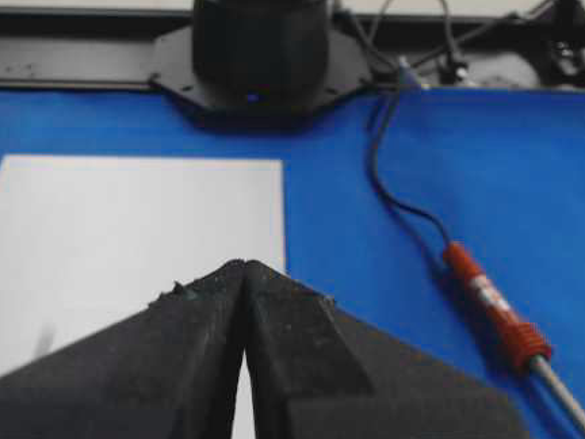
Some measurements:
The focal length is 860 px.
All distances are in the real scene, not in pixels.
The vector from the spot at pixel <516, 237> to the spot at pixel <182, 235> has a length of 0.227 metres.
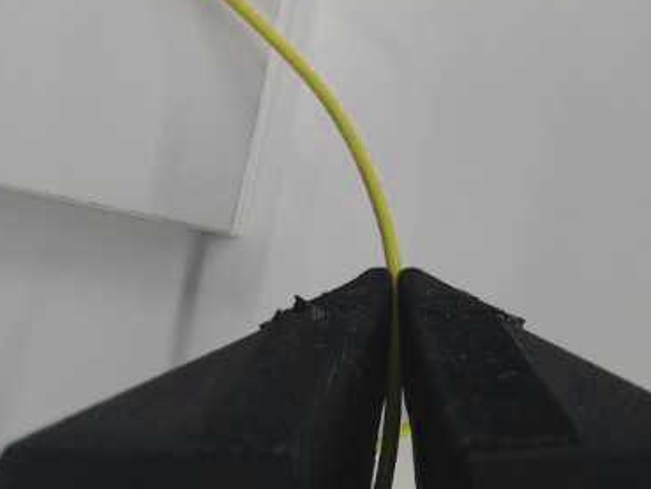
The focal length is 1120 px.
The vector from the spot at pixel <378, 142> to the spot at pixel <508, 180> has a length of 0.026 metres.
